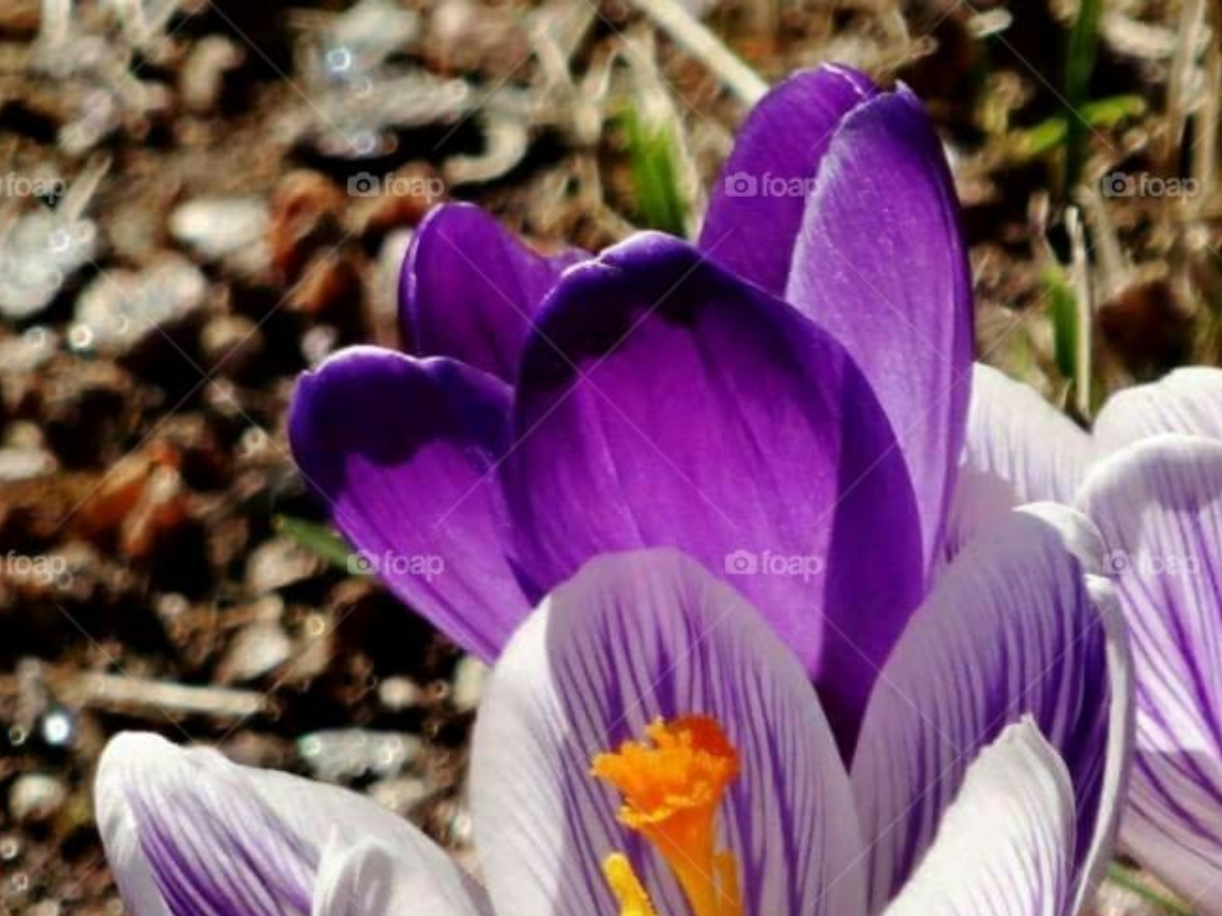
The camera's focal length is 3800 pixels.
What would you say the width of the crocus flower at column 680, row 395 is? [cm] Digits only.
4.2
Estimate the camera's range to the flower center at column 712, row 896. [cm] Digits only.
24.1
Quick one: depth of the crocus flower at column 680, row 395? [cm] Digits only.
23.1
